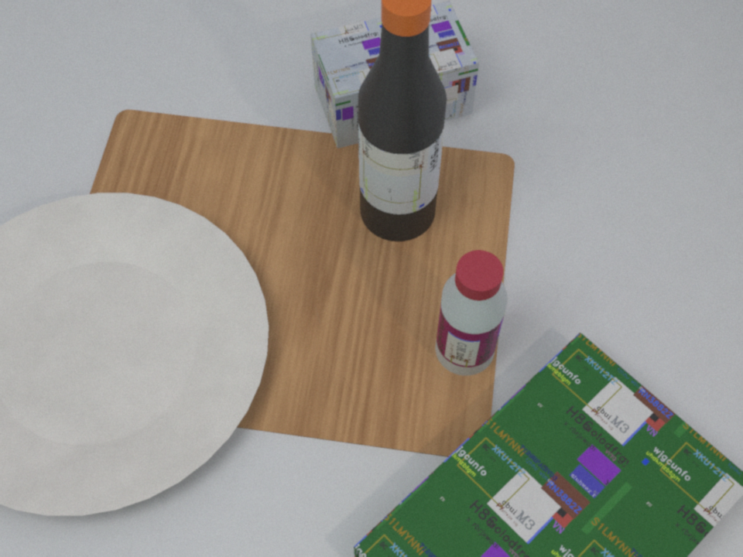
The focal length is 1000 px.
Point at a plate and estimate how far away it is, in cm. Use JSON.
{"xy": [120, 350], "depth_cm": 73.2}
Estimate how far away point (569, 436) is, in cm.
67.2
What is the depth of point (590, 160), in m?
0.821
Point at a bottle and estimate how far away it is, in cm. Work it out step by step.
Position in the image: (401, 126)
Edge pixels: (358, 121), (444, 121)
Apparent size = 444 - 358 = 86 px
Actual size: about 5.8 cm
Depth = focal length * actual size / apparent size = 1000 * 5.8 / 86 = 67.4 cm
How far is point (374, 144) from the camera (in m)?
0.682
